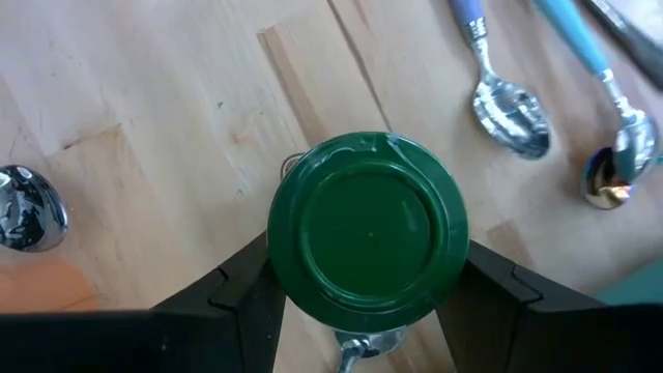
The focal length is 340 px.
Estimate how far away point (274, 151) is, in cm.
18.6
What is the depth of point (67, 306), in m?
0.17
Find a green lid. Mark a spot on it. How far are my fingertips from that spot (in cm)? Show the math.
Where the fingertips would meet: at (362, 241), depth ≈ 10.9 cm
Green lid: at (365, 233), depth ≈ 7.5 cm
Ahead = object depth - fingertip depth = 7.5 - 10.9 = -3.4 cm
Right of the fingertips ≈ -0.3 cm
Down from the fingertips ≈ -0.8 cm
Distance = √(ahead² + right² + down²) = √((-3.4)² + (-0.3)² + (-0.8)²) = 3.5 cm
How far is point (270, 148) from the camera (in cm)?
18.6
